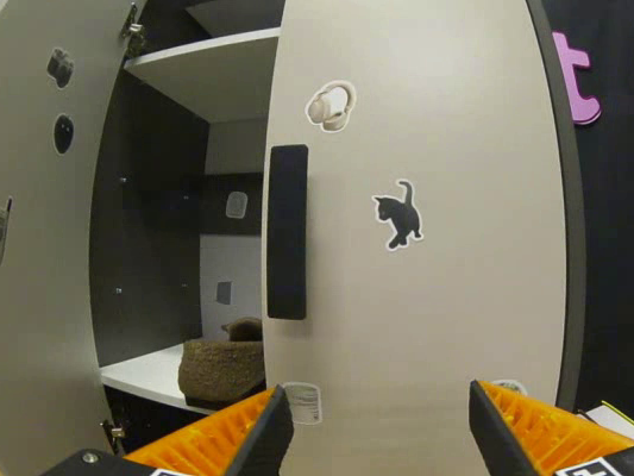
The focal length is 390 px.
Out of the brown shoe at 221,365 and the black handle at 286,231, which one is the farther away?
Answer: The brown shoe.
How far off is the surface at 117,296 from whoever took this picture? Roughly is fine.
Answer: 45 centimeters.
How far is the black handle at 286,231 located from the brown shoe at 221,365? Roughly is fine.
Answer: 17 centimeters.
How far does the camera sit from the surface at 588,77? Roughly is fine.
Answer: 62 centimeters.
